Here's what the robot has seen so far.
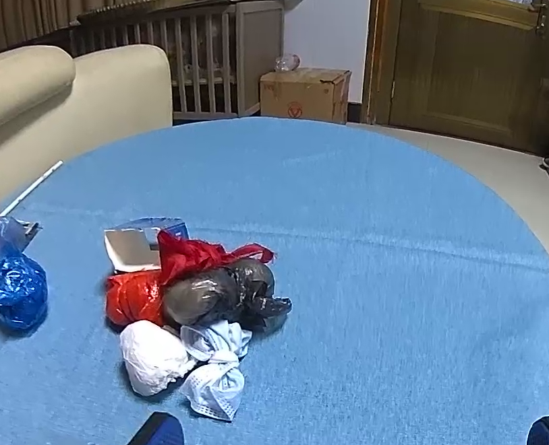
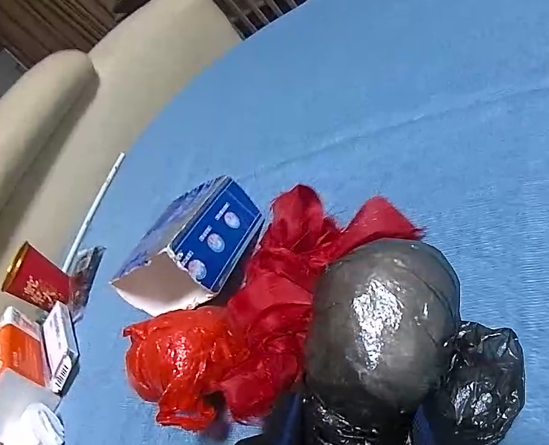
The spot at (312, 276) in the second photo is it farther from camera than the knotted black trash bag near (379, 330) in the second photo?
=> Yep
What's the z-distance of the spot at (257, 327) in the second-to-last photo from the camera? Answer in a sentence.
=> The distance between the lens and the spot at (257, 327) in the second-to-last photo is 35.2 cm.
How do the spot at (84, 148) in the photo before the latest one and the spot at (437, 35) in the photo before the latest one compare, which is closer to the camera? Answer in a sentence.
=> Of the two, the spot at (84, 148) in the photo before the latest one and the spot at (437, 35) in the photo before the latest one, the one nearest the camera is the spot at (84, 148) in the photo before the latest one.
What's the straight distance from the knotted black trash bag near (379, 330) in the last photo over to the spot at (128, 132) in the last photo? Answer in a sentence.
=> The actual distance between the knotted black trash bag near (379, 330) in the last photo and the spot at (128, 132) in the last photo is close to 71.0 cm.
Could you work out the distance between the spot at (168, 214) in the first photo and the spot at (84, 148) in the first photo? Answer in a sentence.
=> Going straight from the spot at (168, 214) in the first photo to the spot at (84, 148) in the first photo covers 44.0 cm.
